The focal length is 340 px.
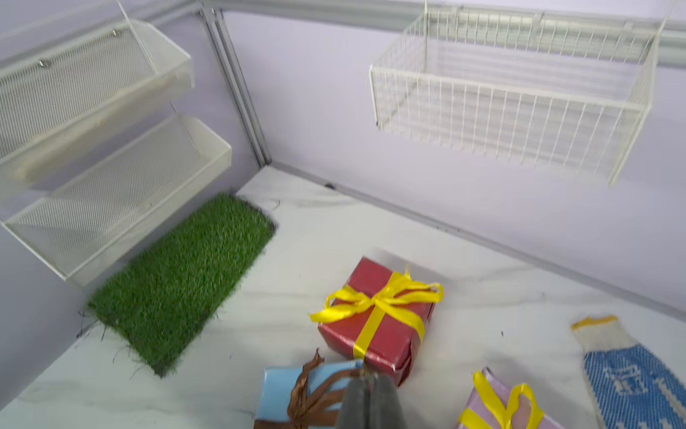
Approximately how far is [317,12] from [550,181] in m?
0.465

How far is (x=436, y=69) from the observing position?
51.0 cm

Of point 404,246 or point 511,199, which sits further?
point 404,246

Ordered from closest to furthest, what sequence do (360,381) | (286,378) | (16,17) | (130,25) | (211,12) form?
(360,381) → (286,378) → (16,17) → (130,25) → (211,12)

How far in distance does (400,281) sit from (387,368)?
12.4 centimetres

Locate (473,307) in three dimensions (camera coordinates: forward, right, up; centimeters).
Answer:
(57.8, 22.9, -15.0)

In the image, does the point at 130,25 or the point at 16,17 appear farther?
the point at 130,25

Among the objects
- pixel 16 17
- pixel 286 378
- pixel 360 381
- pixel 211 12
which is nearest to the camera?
pixel 360 381

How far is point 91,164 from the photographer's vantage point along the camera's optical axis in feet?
2.033

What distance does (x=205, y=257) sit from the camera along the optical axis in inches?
28.37

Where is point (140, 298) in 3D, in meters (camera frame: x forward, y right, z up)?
(0.678, -0.381, -0.148)

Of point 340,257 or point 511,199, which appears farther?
point 340,257

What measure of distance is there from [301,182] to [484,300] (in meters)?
0.499

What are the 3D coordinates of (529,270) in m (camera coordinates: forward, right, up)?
(0.605, 0.345, -0.097)

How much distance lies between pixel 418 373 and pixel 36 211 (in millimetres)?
648

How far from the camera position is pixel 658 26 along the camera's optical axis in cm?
33.0

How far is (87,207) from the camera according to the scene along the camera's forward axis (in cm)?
62.4

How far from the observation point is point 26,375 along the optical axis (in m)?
0.663

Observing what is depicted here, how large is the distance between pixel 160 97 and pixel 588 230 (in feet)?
2.382

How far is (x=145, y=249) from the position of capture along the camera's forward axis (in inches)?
30.39

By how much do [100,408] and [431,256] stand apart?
23.72 inches

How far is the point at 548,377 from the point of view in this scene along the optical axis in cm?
49.0

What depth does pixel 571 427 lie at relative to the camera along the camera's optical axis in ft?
1.466
